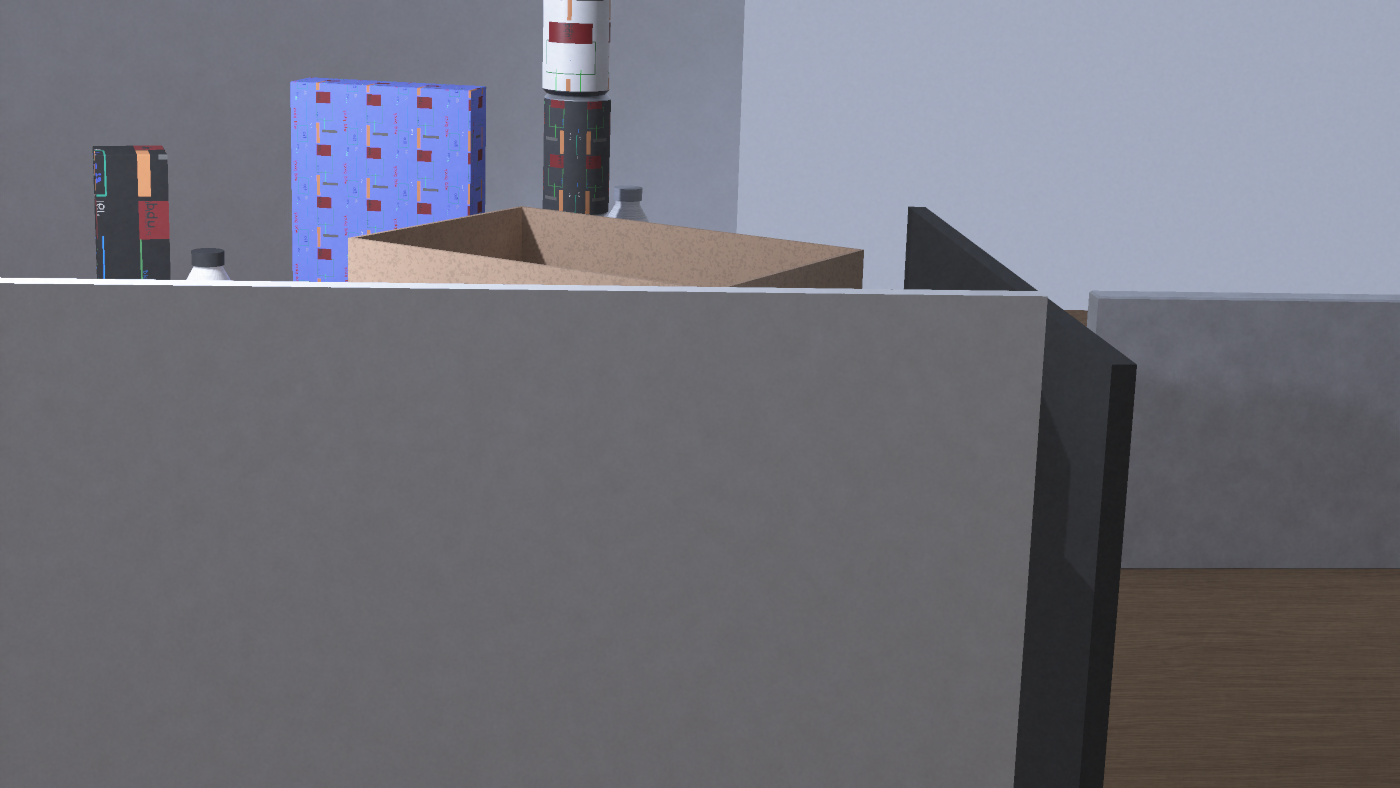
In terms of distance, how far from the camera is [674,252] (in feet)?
6.69

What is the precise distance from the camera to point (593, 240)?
2085 millimetres

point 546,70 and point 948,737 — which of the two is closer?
point 948,737

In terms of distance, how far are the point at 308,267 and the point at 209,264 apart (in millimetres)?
220

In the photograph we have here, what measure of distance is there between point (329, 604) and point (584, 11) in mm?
755

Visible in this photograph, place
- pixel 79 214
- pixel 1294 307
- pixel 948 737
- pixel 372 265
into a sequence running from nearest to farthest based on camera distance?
pixel 948 737 → pixel 372 265 → pixel 1294 307 → pixel 79 214

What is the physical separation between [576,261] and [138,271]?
0.42 meters

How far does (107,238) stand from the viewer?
6.795ft

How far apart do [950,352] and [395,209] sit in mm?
796

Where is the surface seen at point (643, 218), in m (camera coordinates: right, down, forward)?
(-0.059, -0.184, 2.259)

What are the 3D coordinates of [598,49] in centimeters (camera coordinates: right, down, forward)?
(-9.9, -33.6, 210.1)

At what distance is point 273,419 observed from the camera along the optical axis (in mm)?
1527

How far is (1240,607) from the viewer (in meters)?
4.00

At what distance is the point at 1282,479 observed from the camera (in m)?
4.19

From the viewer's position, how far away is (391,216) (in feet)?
7.14

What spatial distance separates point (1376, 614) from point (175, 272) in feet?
11.35

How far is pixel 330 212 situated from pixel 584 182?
269 millimetres

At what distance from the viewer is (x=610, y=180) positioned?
724.3 cm

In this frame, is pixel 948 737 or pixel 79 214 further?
pixel 79 214

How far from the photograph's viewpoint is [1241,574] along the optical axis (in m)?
4.20

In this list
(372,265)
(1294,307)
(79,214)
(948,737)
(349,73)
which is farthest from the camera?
(349,73)

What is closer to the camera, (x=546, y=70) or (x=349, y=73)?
(x=546, y=70)

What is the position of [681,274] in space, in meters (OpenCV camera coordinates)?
(-0.017, -0.113, 2.039)
